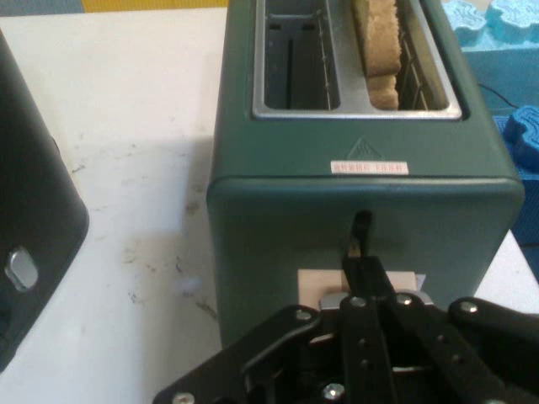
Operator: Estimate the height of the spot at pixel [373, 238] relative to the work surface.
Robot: It's 5.1 inches up.
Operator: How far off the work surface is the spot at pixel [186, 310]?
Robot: Its height is 0.0 inches.
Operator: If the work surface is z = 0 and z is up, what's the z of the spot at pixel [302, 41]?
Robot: Its height is 4.5 inches.
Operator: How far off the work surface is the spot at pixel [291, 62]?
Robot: It's 4.0 inches up.
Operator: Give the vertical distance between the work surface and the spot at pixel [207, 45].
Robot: Its height is 0.0 inches.
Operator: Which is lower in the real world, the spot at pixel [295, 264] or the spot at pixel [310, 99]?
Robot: It's the spot at pixel [310, 99].
